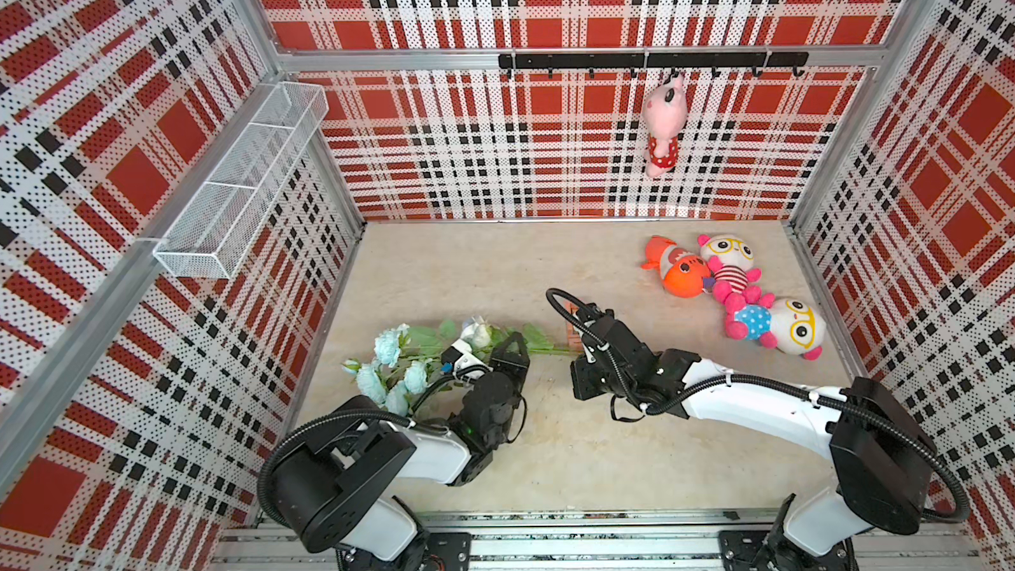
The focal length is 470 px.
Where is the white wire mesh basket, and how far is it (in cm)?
(217, 226), 71.0 cm
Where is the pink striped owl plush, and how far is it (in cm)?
(731, 260), 106.4 cm
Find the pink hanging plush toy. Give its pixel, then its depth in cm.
(665, 105), 91.6 cm
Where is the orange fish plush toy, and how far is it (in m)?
(683, 274), 1.013 m
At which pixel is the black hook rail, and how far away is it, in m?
(757, 60), 0.900 m
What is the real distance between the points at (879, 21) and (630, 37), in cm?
47.0
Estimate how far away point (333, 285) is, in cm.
116.9
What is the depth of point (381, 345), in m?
0.80
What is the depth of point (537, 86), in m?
0.98
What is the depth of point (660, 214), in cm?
127.7
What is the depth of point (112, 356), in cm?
59.4
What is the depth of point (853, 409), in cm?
48.7
